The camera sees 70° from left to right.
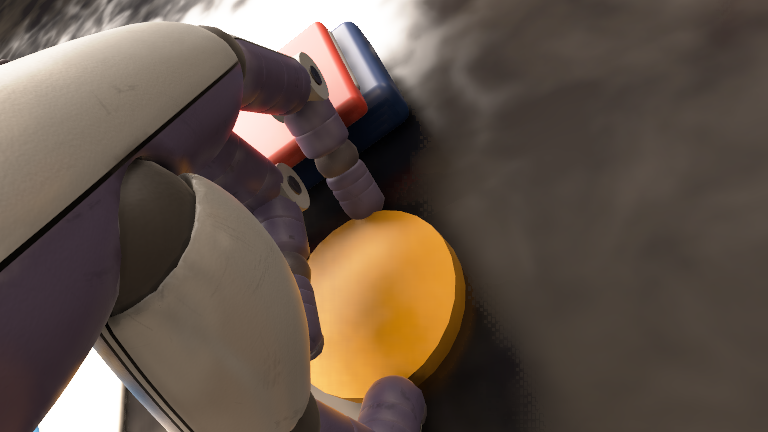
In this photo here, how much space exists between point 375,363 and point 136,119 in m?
0.108

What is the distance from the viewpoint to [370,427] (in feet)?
0.452

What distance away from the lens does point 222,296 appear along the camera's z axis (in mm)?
82

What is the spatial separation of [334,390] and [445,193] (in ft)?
0.248

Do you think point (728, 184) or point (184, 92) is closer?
point (184, 92)

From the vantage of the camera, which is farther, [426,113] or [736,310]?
[426,113]

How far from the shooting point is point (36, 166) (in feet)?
0.208

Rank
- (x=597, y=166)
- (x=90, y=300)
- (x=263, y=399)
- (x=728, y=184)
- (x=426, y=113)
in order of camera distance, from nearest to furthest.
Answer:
(x=90, y=300) < (x=263, y=399) < (x=728, y=184) < (x=597, y=166) < (x=426, y=113)

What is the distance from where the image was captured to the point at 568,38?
0.645 feet

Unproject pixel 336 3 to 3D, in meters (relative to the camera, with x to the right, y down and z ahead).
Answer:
(-0.025, -0.111, 0.285)

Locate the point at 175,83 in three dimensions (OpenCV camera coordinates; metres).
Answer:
(-0.036, -0.023, 0.095)

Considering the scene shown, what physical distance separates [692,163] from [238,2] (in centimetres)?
28.5

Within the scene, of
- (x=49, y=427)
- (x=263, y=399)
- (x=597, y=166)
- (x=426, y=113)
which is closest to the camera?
(x=263, y=399)

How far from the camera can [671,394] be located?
0.428 ft

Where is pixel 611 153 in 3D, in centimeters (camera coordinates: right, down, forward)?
(7.0, -1.9, 16.7)

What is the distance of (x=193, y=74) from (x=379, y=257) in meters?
0.097

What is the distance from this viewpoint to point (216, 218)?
0.083m

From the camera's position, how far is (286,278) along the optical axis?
94 mm

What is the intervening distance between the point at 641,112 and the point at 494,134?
4.7 centimetres

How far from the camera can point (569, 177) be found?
0.560 ft

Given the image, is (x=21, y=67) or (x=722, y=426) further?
(x=722, y=426)

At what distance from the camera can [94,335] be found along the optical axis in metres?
0.068

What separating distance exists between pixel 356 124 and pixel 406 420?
4.39 inches
